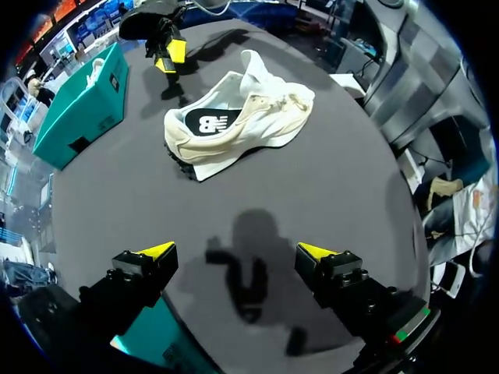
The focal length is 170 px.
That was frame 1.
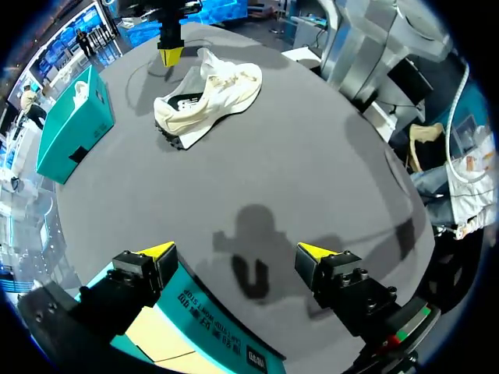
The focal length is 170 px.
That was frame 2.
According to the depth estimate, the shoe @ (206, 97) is 26.4 cm from the camera.
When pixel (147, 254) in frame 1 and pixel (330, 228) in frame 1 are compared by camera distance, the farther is pixel (330, 228) in frame 1.
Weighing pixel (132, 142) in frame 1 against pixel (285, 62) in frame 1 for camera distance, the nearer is pixel (132, 142) in frame 1.
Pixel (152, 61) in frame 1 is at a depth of 40.8 cm.
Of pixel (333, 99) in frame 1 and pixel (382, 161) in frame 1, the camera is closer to pixel (382, 161) in frame 1.
